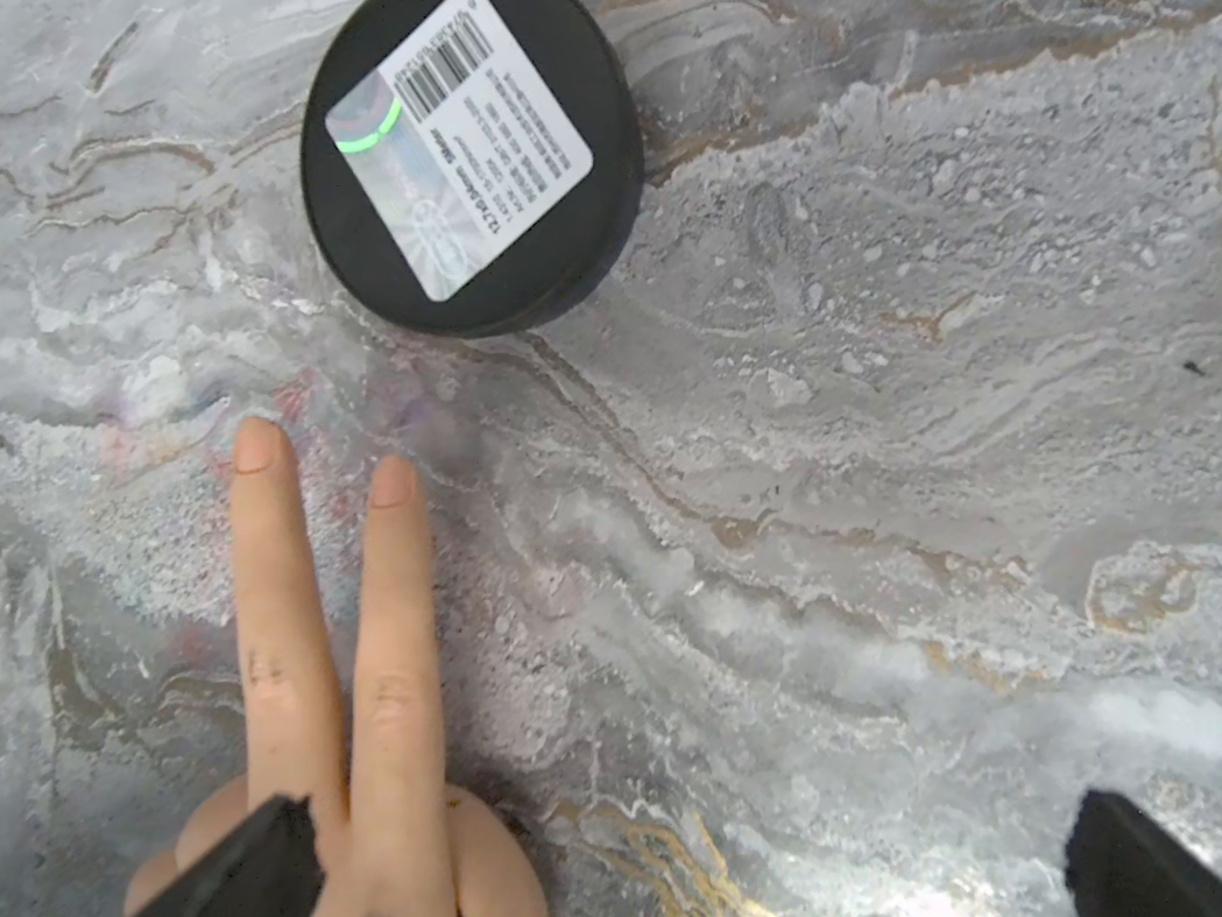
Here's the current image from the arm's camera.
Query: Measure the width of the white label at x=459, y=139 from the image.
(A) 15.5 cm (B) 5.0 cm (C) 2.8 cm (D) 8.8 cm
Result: (B)
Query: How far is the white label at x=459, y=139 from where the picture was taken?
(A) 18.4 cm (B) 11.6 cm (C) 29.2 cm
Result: (A)
